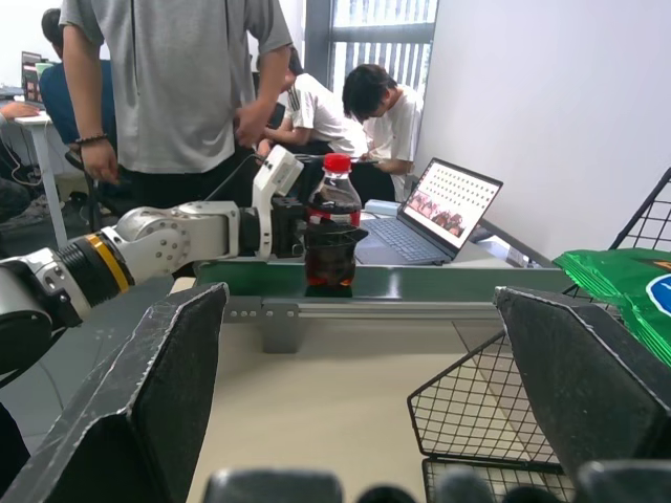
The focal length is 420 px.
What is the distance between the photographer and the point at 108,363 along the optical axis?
6.5cm

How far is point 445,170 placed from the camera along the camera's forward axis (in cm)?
115.8

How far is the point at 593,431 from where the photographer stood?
6.8cm

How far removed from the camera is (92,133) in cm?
100.8

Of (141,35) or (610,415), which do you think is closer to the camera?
(610,415)

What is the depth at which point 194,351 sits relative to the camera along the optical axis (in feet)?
0.255

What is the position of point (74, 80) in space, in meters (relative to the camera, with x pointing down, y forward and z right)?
(-0.424, 0.996, -0.623)

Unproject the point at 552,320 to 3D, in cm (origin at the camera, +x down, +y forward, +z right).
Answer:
(1.3, 8.0, 4.3)

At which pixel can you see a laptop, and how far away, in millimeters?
(445, 210), 1121 millimeters

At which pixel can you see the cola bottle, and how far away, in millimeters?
(332, 224), 464 millimeters

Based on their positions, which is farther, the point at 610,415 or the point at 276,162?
the point at 276,162

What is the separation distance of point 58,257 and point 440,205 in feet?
3.159

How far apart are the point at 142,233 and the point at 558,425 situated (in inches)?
14.59

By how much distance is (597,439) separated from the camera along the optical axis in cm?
6.8

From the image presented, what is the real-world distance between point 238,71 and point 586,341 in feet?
3.692

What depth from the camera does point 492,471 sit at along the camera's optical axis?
351mm

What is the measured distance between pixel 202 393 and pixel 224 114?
3.546ft

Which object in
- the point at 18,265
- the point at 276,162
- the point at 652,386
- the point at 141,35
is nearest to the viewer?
the point at 652,386

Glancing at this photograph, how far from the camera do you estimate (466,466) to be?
35.2 centimetres
